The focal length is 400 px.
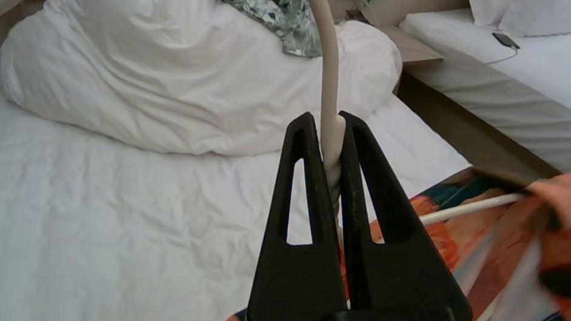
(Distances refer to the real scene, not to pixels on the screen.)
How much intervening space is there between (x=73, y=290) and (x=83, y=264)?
0.048 meters

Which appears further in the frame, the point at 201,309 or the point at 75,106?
the point at 75,106

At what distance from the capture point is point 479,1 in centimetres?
183.4

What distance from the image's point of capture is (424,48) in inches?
71.03

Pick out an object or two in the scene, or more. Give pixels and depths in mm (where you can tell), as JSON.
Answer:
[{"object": "bunched duvet", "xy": [158, 77], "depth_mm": 892}, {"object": "hanger", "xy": [328, 72]}]

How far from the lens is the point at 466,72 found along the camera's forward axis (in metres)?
1.658

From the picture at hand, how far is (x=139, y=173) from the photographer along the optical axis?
87.8 cm

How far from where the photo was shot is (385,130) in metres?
1.057

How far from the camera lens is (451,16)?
195.2 cm

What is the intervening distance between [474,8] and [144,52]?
65.24 inches

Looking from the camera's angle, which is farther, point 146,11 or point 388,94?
point 388,94

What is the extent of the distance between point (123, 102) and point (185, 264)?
0.440 meters

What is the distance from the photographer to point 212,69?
886 millimetres

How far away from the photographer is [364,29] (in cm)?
131.5

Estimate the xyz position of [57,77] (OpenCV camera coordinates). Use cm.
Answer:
(-54.7, -20.0, 94.2)

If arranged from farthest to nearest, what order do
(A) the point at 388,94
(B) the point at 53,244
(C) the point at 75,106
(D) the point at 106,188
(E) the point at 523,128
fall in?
(E) the point at 523,128 > (A) the point at 388,94 > (C) the point at 75,106 > (D) the point at 106,188 > (B) the point at 53,244

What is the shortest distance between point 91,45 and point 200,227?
528 mm

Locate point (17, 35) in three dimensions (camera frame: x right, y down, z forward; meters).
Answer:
(-0.687, -0.322, 1.003)
